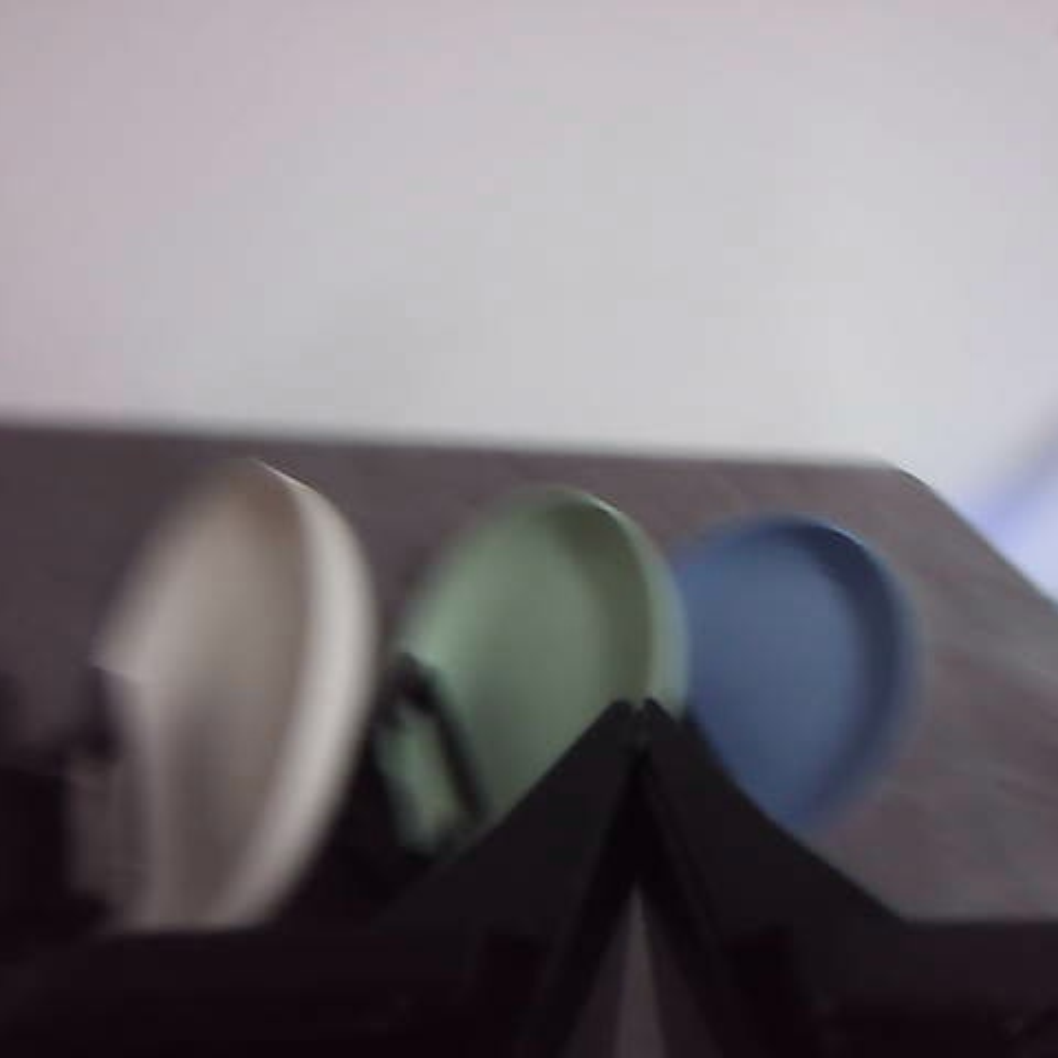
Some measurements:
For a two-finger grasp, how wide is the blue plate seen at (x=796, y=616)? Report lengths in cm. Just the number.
13.6
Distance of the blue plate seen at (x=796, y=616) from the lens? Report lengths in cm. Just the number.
60.4
